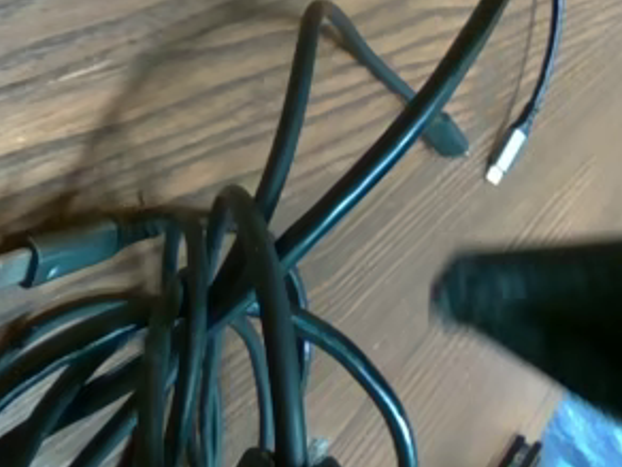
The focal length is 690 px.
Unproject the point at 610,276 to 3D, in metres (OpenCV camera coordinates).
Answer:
(0.057, 0.008, 0.132)

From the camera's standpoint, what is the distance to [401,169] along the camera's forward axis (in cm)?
26.4

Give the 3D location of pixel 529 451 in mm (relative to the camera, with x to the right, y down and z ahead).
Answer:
(172, 172, 545)

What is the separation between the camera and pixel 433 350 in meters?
0.34

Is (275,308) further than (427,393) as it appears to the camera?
No

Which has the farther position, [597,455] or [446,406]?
[597,455]

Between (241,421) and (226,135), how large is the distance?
0.303 feet

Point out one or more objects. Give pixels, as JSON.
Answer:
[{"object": "cables", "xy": [231, 261]}]

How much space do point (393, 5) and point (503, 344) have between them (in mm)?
129

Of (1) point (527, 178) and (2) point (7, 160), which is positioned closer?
(2) point (7, 160)

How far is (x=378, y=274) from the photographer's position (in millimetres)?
270

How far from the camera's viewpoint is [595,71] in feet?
1.51

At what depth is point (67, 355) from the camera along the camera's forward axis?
144 millimetres

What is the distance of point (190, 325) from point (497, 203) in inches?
10.17

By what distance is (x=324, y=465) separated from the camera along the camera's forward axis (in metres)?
0.09

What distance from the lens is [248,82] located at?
0.18 m

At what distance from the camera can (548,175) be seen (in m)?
0.43

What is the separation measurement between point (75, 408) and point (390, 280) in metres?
0.16
